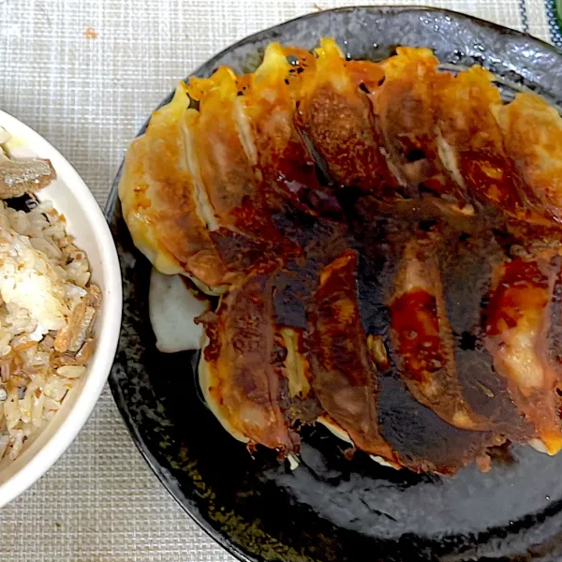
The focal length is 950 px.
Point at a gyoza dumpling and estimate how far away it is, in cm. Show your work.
Location: (345, 361)
Edge pixels: (328, 265), (360, 449)
Size in the image = sqrt((360 - 328)**2 + (449 - 265)**2) = 187 px
Actual size ~ 7.7 cm
Depth = focal length * actual size / size in the image = 950 * 7.7 / 187 = 39.1 cm
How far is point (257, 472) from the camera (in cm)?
40.9
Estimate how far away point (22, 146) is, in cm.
37.8
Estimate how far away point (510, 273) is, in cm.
40.6
